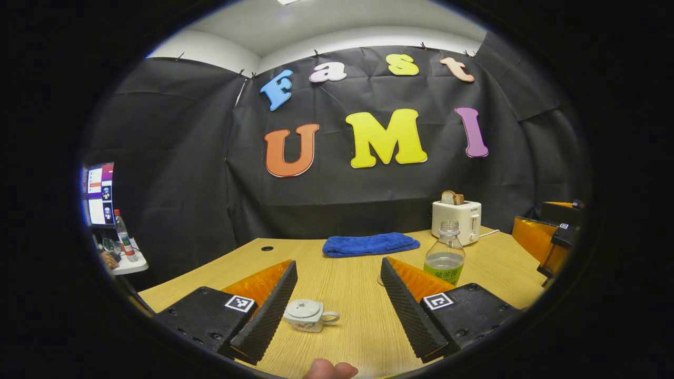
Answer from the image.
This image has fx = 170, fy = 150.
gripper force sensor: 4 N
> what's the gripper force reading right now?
The gripper force sensor reads 4 N.
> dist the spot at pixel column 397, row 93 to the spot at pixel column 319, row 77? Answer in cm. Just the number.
49.8
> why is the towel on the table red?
It's not red, it's blue.
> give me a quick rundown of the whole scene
A light wood table holds a blue towel, a toaster with bread in it, a clear bottle with a green label and a small white lidded item with a handle. Black fabric covers the wall behind, with colorful letters spelling "Fast UMI" on it. Two black and orange gripper jaws reach in from the bottom, and a screen is visible at the far left.
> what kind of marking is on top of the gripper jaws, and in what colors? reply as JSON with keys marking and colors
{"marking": "square fiducial tag", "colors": ["black", "white"]}
